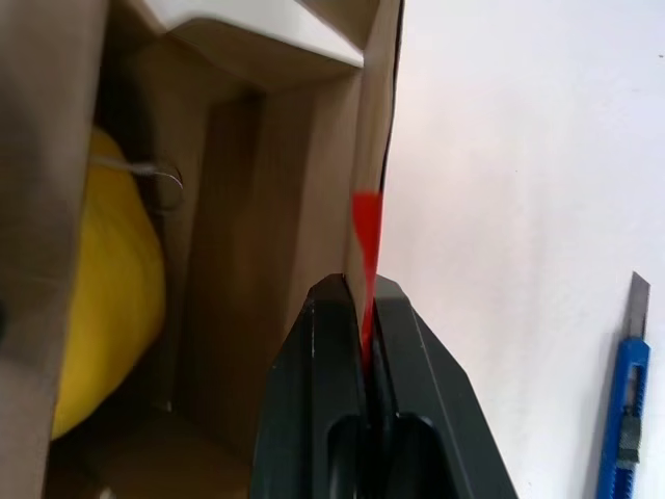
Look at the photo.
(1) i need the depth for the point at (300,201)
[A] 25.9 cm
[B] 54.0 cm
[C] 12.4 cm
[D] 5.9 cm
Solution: [C] 12.4 cm
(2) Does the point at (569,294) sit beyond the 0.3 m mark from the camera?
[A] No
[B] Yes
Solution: [A] No
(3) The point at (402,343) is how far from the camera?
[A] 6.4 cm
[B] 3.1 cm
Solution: [A] 6.4 cm
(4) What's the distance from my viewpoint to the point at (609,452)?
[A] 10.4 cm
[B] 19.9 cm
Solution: [B] 19.9 cm
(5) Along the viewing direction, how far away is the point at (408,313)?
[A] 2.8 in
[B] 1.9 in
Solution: [A] 2.8 in
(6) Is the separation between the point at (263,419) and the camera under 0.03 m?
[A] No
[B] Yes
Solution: [A] No
